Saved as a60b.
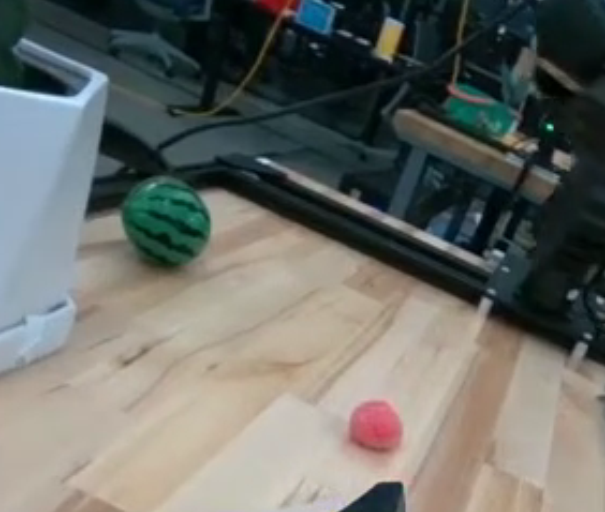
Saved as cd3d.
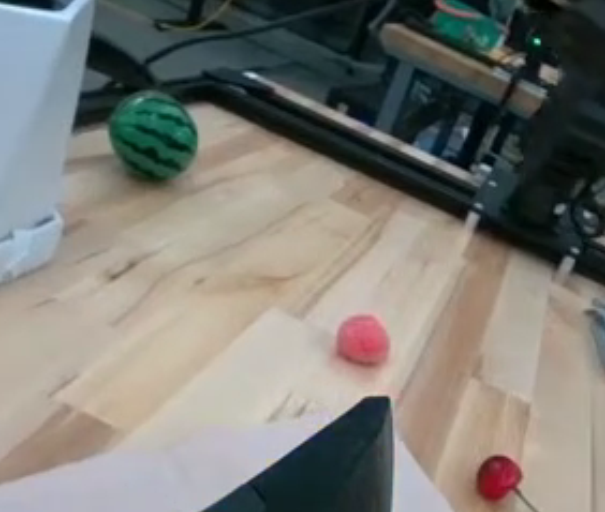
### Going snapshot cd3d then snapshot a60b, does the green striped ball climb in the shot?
No

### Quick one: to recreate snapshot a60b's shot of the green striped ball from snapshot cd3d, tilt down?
No

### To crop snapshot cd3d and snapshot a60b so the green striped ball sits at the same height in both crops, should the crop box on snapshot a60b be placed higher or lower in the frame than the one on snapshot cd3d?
Lower

